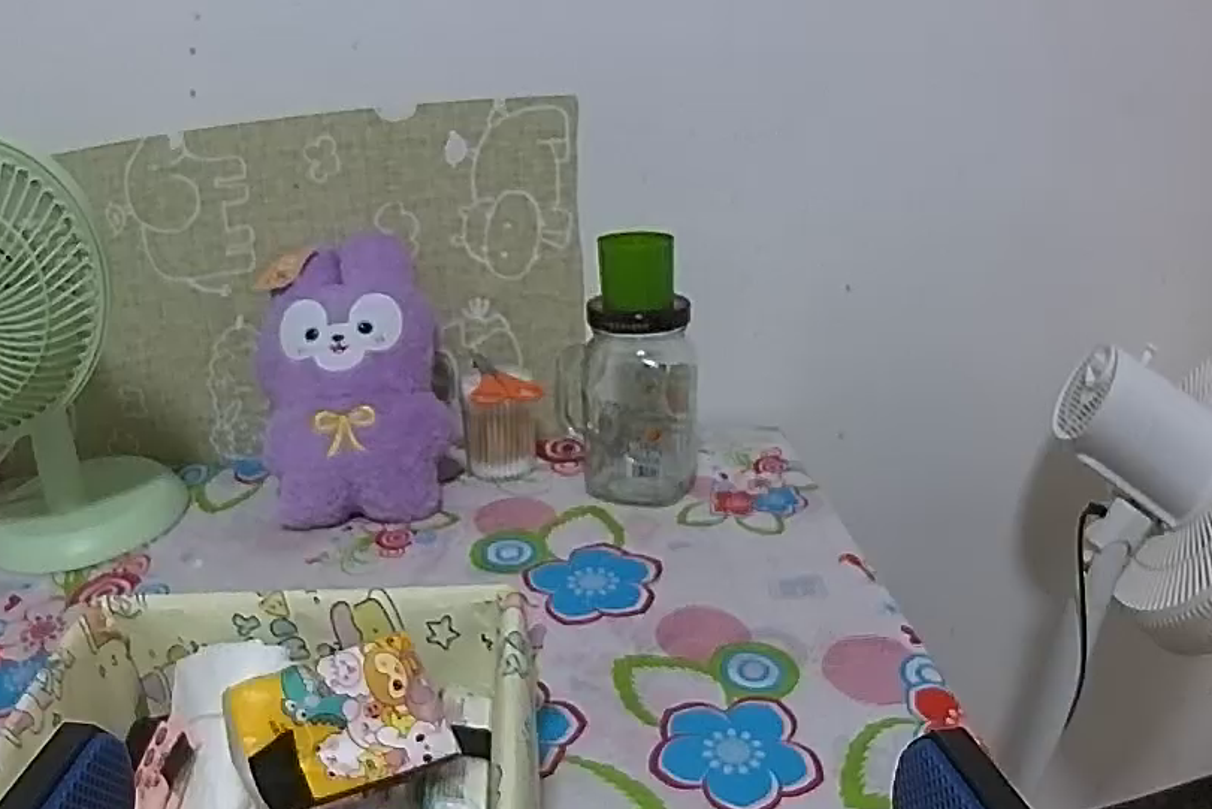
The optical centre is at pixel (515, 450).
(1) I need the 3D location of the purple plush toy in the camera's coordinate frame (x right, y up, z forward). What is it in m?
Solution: (-0.117, 0.099, 0.653)
